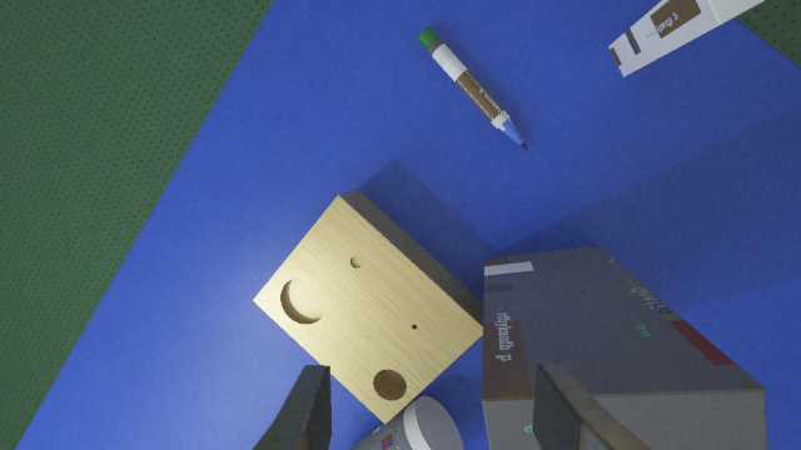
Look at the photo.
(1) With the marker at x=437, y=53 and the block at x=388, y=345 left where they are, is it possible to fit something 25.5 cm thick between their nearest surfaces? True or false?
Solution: False
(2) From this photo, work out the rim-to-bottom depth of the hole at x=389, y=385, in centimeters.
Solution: 2.2 cm
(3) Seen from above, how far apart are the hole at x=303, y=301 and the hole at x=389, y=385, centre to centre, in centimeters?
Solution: 10.6 cm
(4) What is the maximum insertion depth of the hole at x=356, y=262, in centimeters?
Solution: 0.3 cm
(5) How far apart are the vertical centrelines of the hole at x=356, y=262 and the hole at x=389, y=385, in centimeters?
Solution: 11.4 cm
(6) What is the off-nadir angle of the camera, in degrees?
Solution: 16°
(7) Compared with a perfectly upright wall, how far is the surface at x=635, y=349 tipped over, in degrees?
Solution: 0°
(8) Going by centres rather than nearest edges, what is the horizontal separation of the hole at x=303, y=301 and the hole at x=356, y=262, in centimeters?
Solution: 6.4 cm
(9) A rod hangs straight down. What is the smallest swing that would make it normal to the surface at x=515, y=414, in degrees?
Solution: 0°
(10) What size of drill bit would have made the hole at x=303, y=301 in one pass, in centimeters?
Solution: 4.4 cm
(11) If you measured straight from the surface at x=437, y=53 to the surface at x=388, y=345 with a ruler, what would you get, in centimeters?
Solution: 24.9 cm
